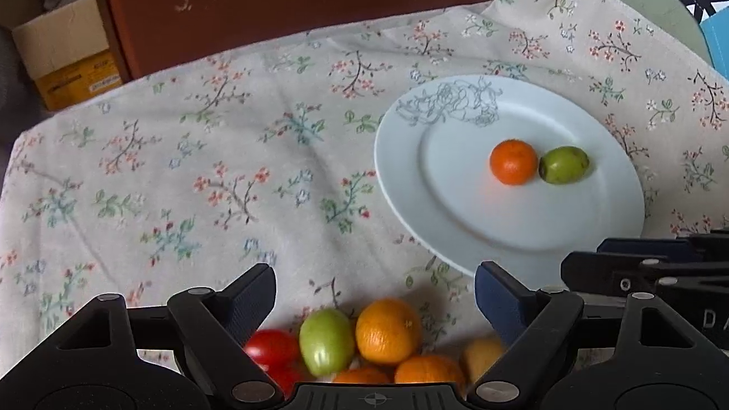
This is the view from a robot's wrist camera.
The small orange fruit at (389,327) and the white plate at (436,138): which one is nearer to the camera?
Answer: small orange fruit
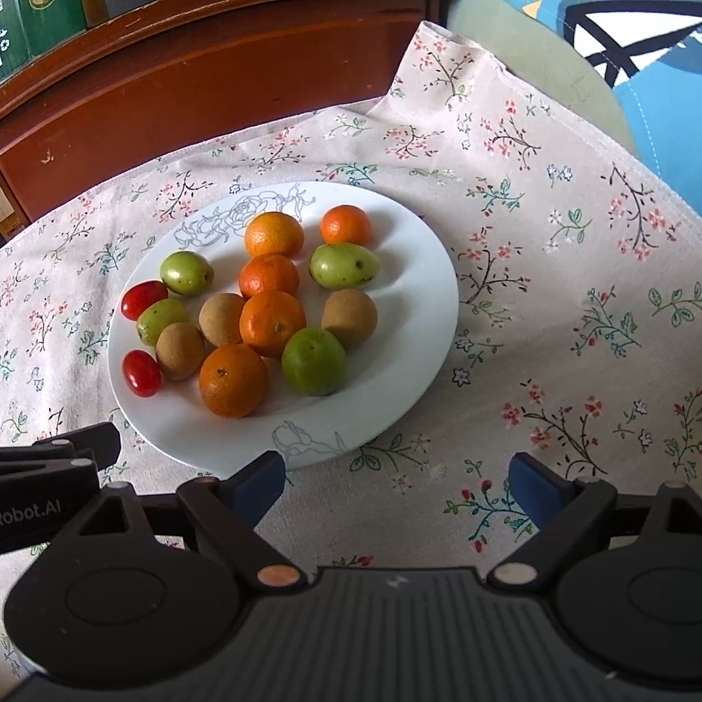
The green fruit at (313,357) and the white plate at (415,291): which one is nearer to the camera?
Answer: green fruit
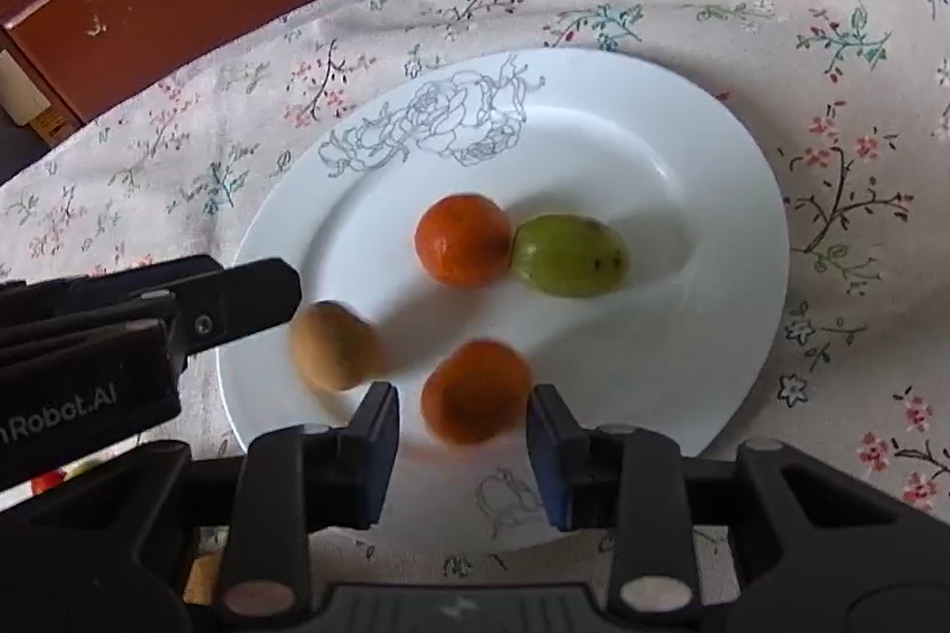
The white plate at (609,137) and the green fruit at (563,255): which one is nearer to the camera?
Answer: green fruit
